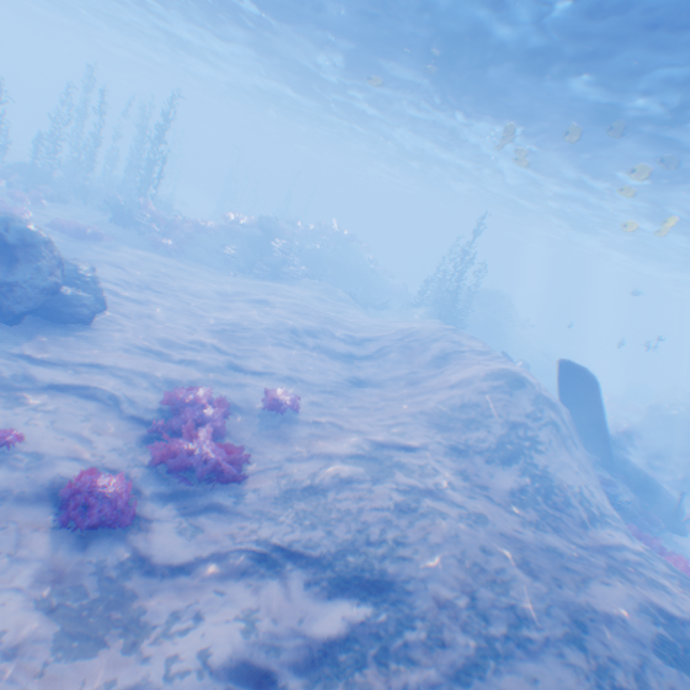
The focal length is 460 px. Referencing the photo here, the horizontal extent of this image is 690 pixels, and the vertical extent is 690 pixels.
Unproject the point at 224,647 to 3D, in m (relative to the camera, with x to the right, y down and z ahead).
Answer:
(-1.45, 3.59, 5.71)

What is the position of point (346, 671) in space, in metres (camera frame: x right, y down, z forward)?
(0.00, 3.79, 5.65)

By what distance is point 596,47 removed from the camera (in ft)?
44.1

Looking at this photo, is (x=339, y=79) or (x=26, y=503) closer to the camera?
(x=26, y=503)

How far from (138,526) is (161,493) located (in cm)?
88

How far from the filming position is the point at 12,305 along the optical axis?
10.9 metres

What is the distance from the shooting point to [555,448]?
1157cm

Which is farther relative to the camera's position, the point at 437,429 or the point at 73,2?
the point at 73,2

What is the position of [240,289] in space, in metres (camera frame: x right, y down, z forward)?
(-4.97, -2.65, 21.62)

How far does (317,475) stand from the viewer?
9.08 m

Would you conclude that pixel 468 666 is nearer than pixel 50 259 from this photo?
Yes

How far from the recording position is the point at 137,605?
19.6 feet

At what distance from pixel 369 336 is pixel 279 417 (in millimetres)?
8520

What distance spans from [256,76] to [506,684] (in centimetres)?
3918

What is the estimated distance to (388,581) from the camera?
682 centimetres

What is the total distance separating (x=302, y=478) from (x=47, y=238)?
30.9ft

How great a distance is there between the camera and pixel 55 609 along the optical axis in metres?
5.56

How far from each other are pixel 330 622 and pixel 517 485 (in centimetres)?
545

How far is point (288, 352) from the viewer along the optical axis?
1579cm

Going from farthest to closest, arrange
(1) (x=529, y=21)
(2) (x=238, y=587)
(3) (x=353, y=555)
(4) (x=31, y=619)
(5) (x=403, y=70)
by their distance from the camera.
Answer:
(5) (x=403, y=70), (1) (x=529, y=21), (3) (x=353, y=555), (2) (x=238, y=587), (4) (x=31, y=619)

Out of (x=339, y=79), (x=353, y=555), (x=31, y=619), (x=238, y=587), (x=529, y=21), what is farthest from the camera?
(x=339, y=79)

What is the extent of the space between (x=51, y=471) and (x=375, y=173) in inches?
2574

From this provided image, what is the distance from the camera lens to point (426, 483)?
363 inches
